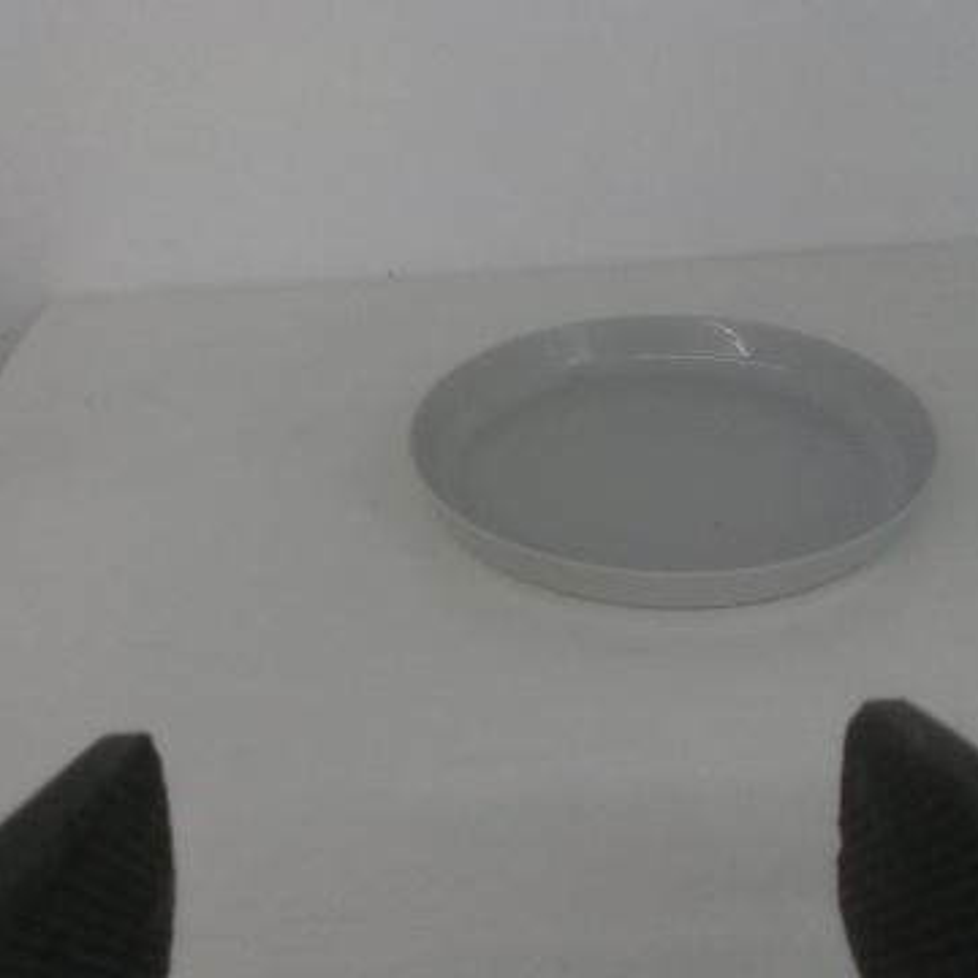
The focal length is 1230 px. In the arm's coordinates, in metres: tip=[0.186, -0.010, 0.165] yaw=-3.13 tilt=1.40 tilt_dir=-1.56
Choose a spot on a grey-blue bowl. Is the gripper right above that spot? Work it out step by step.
Grey-blue bowl: pixel (675, 452)
Where the gripper would land: below the picture
Offset right in the picture ≈ 0.072 m
Offset up in the picture ≈ 0.322 m
Picture right, in the arm's axes = (cos(yaw), sin(yaw)) = (cos(-3.13), sin(-3.13)) = (-1.000, -0.012)
Picture up, in the arm's axes = (-sin(yaw), cos(yaw)) = (0.012, -1.000)
Move = offset right × picture right + offset up × picture up = 0.072 × (-1.000, -0.012) + 0.322 × (0.012, -1.000) = (-0.068, -0.323) m
Goal = tip + move = (0.186, -0.010) + (-0.068, -0.323) = (0.118, -0.333) m
Distance to move = √((-0.068)² + (-0.323)²) = 0.330 m
Lined up (within 0.02 m)? 0.330 ≥ 0.02, so no
